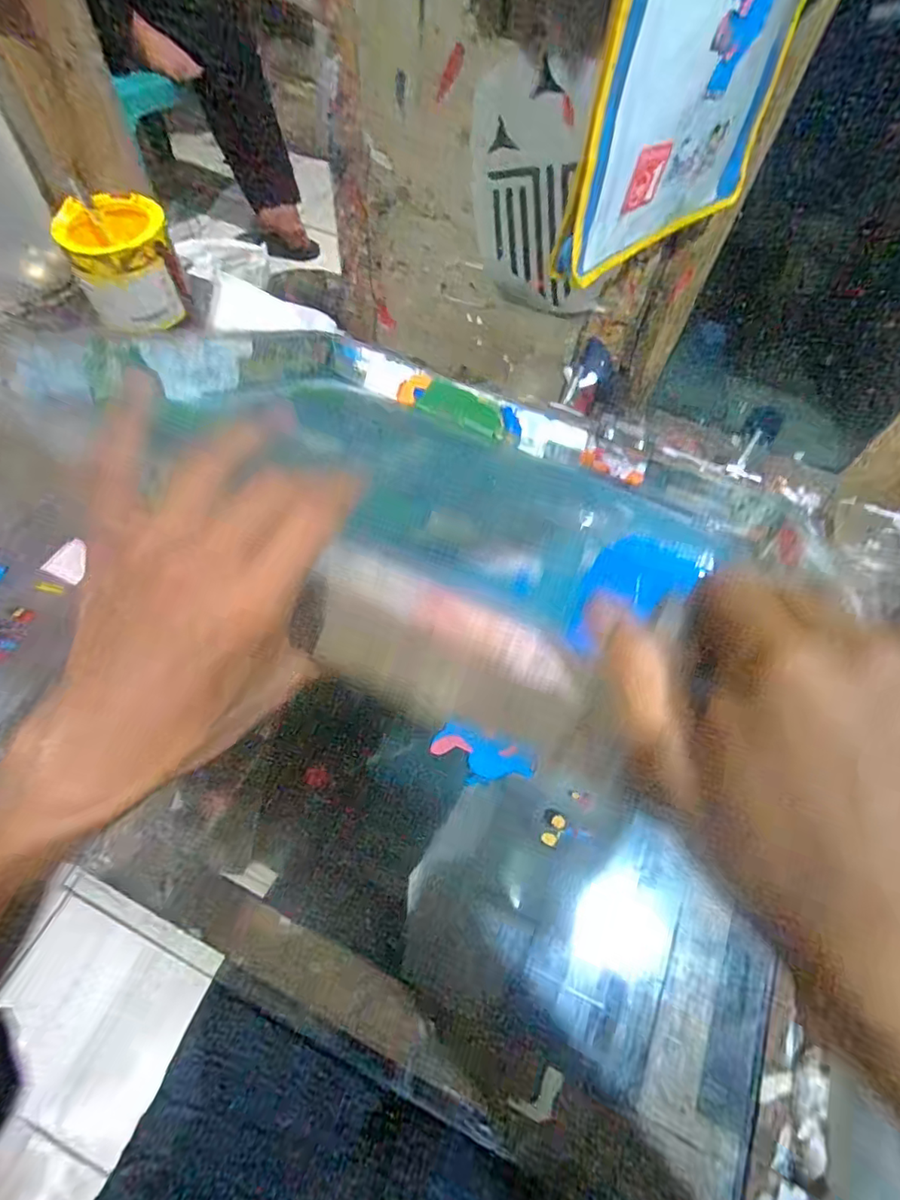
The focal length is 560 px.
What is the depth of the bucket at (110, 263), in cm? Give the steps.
Edge pixels: (120, 194), (120, 332)
Actual size: about 15.6 cm
Size in pixels = 332 - 194 = 138 px
Depth = focal length * actual size / size in pixels = 560 * 15.6 / 138 = 63.3 cm
